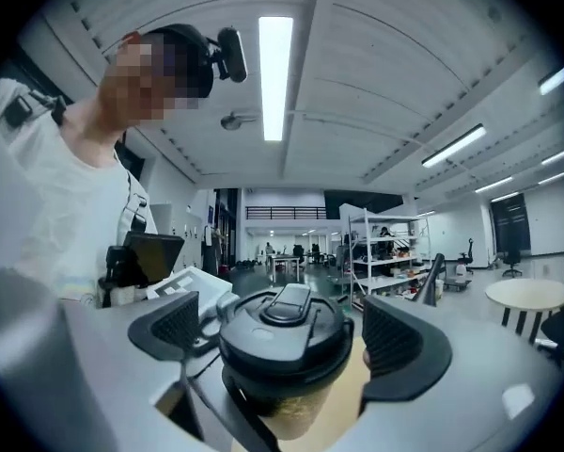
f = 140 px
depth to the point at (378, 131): 1.54 m
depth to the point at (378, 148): 1.90 m
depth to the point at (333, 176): 2.92 m
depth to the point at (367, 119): 1.38 m
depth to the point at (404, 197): 3.21 m
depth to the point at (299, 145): 1.96 m
